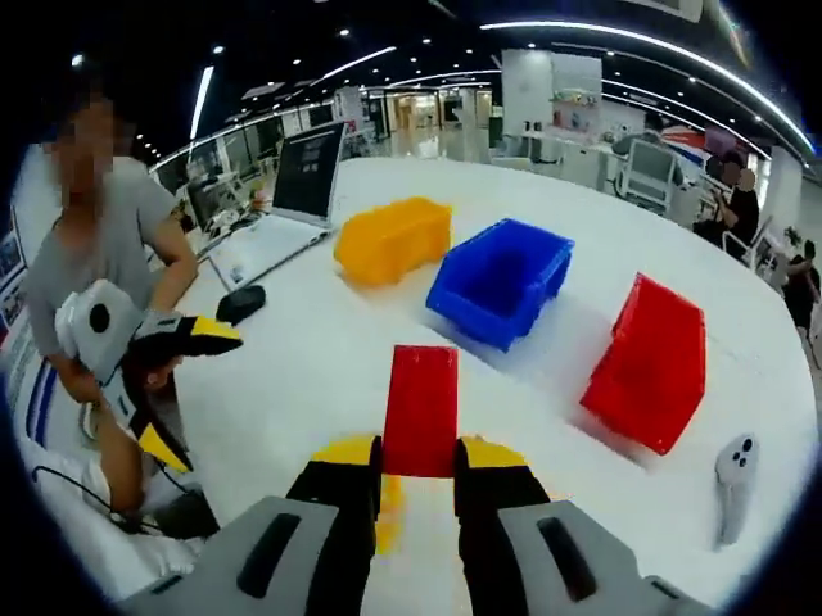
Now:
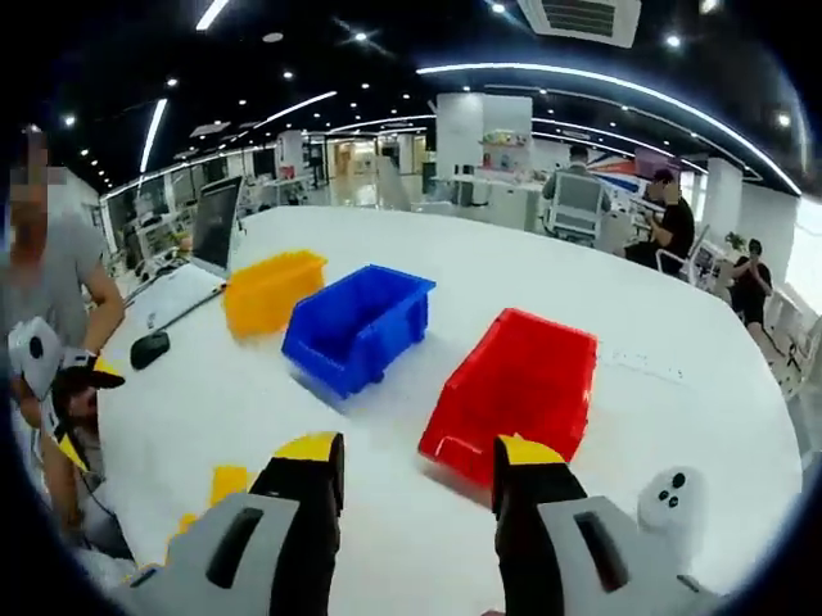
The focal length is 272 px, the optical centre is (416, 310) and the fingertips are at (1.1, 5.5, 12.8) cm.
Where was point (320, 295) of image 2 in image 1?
[468, 246]
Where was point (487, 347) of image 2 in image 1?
[634, 308]
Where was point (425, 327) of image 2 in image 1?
[561, 284]
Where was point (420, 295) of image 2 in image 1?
[566, 253]
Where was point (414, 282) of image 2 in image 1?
[555, 240]
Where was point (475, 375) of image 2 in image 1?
[630, 334]
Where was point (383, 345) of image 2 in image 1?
[539, 300]
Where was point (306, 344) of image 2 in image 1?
[458, 295]
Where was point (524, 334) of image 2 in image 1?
[656, 299]
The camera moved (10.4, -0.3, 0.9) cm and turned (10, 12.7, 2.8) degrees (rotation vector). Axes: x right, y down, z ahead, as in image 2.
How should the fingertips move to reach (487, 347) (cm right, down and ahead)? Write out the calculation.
In image 1: (634, 308)
Lens distortion: too large to triangulate
Depth by eye ~ 23.2 cm
Right of the camera ~ 6.2 cm
Down from the camera ~ 3.3 cm
From the fingertips = (right, down, depth) - fingertips = (6.2, 3.3, 23.2) - (1.1, 5.5, 12.8) = (5.1, -2.2, 10.4) cm
If I closed now, would that point be between the fingertips? no
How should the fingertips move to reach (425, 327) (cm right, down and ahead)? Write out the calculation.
In image 1: (561, 284)
Lens distortion: too large to triangulate
Depth by eye ~ 34.9 cm
Right of the camera = (x - centre x) * depth / focal length = (425 - 416) * 34.9 / 272 = 1.2 cm
Down from the camera = (y - centre y) * depth / focal length = (327 - 310) * 34.9 / 272 = 2.2 cm
From the fingertips = (right, down, depth) - fingertips = (1.2, 2.2, 34.9) - (1.1, 5.5, 12.8) = (0.1, -3.3, 22.1) cm
If I closed now, would that point be between the fingertips? no
